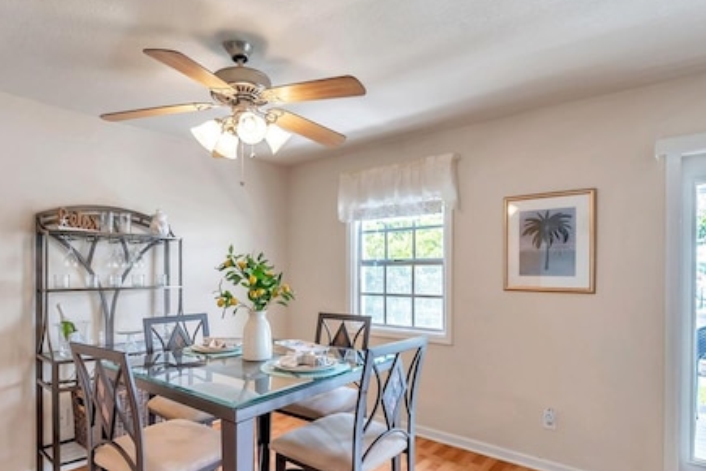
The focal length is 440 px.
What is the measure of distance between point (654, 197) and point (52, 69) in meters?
3.41

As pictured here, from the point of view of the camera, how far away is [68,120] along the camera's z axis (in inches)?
115

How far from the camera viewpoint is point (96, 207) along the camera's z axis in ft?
9.43

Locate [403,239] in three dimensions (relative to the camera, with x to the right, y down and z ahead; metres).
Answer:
(0.42, 0.05, 3.79)

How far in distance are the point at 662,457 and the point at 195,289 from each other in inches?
133

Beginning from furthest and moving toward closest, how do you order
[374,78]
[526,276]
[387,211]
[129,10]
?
[387,211], [526,276], [374,78], [129,10]

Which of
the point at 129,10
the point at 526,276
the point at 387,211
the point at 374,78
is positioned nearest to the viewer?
the point at 129,10

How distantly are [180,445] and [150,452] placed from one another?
11cm

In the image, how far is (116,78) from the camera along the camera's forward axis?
246 centimetres

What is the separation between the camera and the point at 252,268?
208cm

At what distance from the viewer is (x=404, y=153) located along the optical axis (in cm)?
369

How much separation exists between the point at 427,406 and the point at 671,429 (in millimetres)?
1542

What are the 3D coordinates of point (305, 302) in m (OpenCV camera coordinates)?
(-0.47, 0.68, 4.29)

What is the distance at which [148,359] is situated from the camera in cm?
208

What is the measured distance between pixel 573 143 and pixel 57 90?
3192mm

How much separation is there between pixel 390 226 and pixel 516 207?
1.12 m

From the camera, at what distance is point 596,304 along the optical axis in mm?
2780

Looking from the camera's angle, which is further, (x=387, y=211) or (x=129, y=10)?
(x=387, y=211)

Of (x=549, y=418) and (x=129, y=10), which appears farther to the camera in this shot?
(x=549, y=418)

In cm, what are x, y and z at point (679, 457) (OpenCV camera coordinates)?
(184, 126, 249)

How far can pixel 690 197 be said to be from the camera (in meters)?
2.61

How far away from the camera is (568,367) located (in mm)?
2840

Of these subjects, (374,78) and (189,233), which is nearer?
(374,78)
